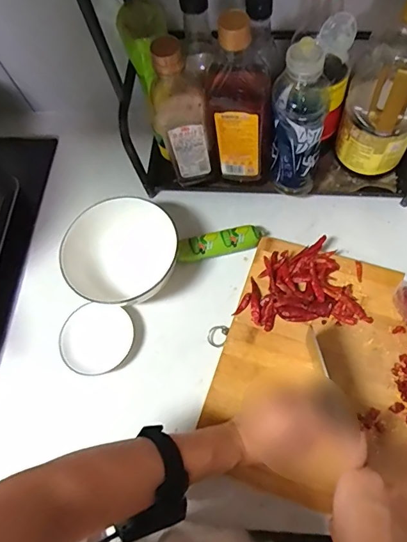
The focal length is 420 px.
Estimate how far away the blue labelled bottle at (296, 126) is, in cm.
53.4
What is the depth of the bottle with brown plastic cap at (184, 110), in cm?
53.2
